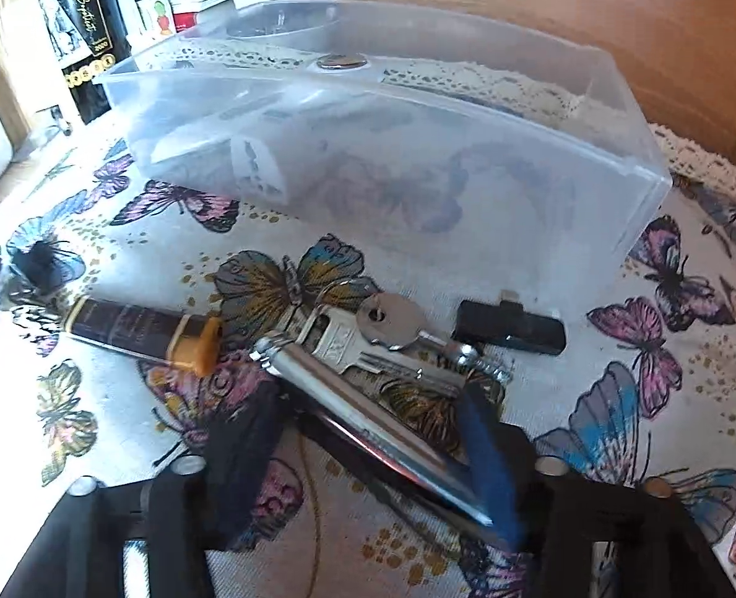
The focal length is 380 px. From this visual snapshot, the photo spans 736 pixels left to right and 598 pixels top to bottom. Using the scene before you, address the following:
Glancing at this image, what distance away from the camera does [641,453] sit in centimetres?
10.6

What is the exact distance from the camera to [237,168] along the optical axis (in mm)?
162

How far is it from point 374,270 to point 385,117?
0.063m

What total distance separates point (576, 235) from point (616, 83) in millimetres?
95

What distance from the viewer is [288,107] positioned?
122 millimetres

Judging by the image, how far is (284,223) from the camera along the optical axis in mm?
172

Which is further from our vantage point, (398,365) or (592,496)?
(398,365)

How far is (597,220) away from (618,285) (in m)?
0.067

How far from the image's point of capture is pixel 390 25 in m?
0.219

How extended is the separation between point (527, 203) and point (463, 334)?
0.171 ft

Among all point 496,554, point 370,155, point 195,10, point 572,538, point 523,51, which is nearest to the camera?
point 572,538

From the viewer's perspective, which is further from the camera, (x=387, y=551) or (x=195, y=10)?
(x=195, y=10)

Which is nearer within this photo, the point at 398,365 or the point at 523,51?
the point at 398,365

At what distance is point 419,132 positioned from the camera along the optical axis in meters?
0.110

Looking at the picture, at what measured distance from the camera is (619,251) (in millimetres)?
107

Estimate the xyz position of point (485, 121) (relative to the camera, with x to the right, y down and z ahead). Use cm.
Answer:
(3.3, -5.0, 9.7)

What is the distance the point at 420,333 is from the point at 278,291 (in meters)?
0.057

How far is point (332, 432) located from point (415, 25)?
9.99 inches

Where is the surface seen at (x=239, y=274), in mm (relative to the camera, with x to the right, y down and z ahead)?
(-53, -10, 152)

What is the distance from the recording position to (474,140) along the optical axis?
0.104m

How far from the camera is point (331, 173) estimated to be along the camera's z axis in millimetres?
142

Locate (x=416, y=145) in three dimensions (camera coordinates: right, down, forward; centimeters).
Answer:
(1.5, -4.9, 11.5)

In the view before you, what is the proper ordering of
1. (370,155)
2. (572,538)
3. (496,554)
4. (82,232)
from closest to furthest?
(572,538) → (496,554) → (370,155) → (82,232)
